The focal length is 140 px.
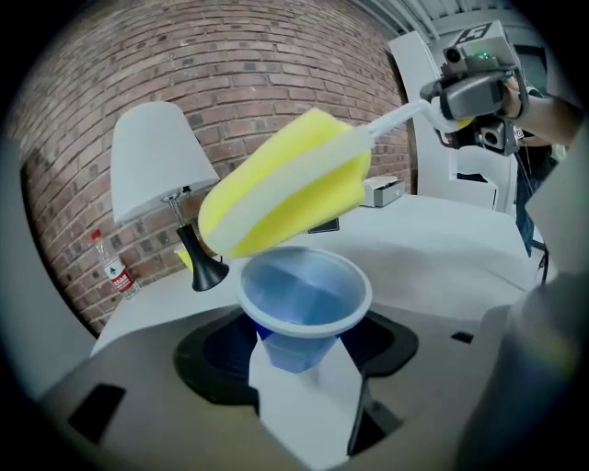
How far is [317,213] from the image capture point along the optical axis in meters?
0.056

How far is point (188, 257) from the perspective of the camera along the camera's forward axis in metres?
0.297

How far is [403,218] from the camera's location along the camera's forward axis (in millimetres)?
342

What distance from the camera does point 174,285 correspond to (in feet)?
0.948

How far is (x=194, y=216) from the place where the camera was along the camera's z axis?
13.81 inches

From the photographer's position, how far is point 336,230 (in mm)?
371

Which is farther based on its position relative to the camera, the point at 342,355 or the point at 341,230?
the point at 341,230

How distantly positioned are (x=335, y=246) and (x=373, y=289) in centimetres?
13.6

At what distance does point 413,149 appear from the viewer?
84.5cm

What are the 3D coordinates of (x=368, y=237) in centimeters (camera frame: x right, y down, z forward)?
(17.0, 1.1, 30.3)

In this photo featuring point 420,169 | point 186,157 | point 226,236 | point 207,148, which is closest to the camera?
point 226,236

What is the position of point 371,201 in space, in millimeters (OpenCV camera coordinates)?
(276, -114, 467)

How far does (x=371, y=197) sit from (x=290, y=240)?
1.090 ft

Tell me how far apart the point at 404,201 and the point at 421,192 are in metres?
0.719

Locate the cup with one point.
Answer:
(304,300)

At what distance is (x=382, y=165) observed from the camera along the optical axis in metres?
0.677

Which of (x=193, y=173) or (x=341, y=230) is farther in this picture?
(x=341, y=230)

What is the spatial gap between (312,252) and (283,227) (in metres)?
0.043
